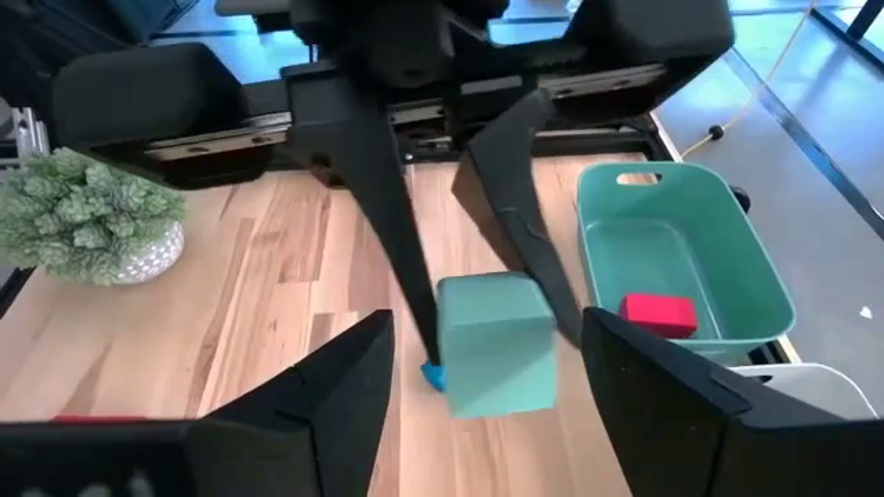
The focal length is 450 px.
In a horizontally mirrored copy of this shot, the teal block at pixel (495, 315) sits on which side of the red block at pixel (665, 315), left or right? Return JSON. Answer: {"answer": "right"}
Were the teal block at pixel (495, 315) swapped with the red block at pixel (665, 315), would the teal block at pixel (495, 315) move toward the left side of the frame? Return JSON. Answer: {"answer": "no"}
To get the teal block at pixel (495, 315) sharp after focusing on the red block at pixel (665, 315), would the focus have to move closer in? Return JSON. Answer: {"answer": "yes"}
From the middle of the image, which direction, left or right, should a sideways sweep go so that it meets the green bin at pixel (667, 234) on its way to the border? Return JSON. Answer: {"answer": "right"}
